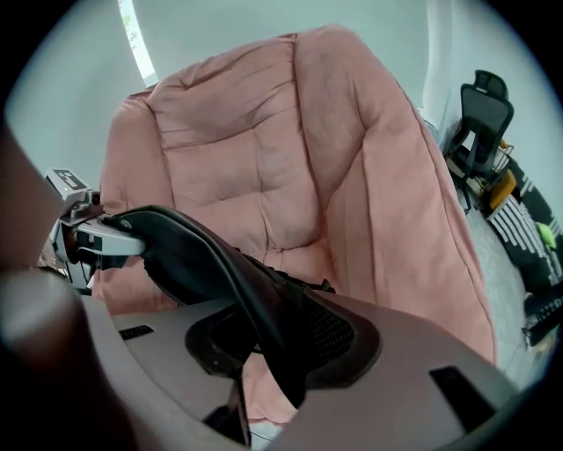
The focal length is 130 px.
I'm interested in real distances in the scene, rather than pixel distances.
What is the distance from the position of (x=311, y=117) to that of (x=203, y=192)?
283mm

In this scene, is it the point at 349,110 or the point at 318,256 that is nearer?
the point at 349,110

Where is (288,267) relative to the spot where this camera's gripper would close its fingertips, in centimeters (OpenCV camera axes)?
(1.7, 4.4, 17.9)

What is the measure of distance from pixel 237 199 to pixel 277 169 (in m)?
0.122

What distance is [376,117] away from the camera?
0.128 metres

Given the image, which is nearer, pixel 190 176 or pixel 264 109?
pixel 264 109

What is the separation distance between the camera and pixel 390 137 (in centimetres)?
12.3

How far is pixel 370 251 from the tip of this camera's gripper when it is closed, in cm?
11.0

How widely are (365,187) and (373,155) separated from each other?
4.4cm

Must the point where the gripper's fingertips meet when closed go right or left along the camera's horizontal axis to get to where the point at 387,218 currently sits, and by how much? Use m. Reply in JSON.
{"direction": "right", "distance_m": 0.119}

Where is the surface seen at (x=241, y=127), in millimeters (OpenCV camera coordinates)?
(-93, -214, 252)

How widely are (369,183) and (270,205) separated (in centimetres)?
19.8

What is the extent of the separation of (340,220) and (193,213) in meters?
0.323

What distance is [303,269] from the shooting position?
0.868 ft

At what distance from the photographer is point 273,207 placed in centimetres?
28.6

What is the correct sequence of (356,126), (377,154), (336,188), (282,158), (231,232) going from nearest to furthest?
1. (377,154)
2. (356,126)
3. (336,188)
4. (282,158)
5. (231,232)

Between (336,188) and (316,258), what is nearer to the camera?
(336,188)

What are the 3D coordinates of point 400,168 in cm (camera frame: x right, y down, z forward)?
(13.5, -6.3, 11.7)

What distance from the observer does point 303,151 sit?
24.5 centimetres

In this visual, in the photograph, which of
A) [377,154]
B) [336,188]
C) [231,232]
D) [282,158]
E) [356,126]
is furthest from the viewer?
[231,232]

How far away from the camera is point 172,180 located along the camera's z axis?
10.30 inches

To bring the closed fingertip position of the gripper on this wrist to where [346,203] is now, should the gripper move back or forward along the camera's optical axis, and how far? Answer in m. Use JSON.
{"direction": "forward", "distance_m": 0.078}

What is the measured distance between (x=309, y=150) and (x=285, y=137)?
2.22 inches

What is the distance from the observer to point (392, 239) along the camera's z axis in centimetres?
11.3

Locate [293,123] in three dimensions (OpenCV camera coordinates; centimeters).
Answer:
(2.1, -20.5, 23.6)

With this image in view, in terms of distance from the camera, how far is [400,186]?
4.59 inches

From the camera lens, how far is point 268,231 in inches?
11.73
